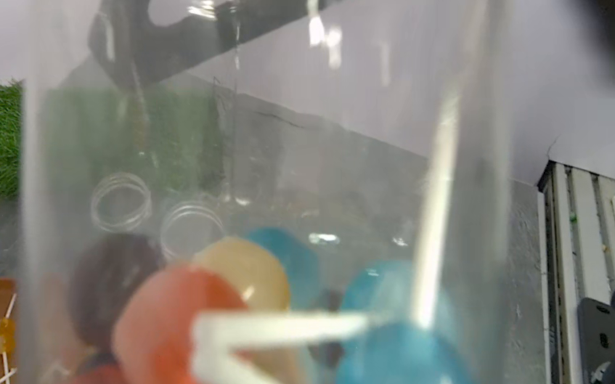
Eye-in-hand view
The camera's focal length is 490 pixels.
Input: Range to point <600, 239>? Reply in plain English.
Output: The z-distance from the camera to point <600, 239> is 616 mm.
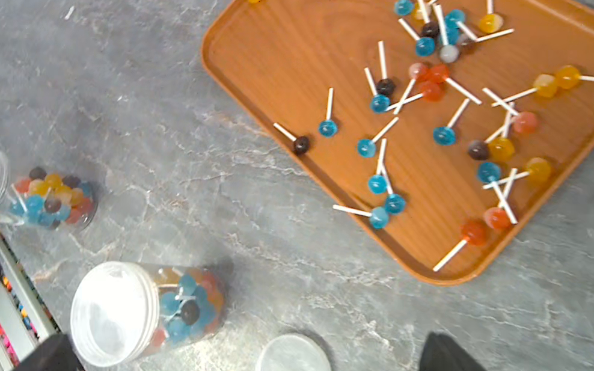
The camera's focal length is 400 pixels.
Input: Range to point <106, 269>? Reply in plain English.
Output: The z-distance from the camera to point <106, 269> is 249 mm.
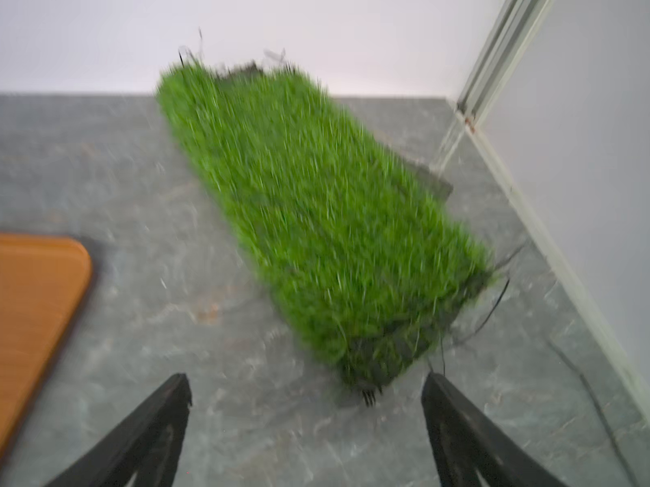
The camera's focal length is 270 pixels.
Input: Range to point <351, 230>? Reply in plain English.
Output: The z-distance from the camera to point <351, 230> is 217 mm.
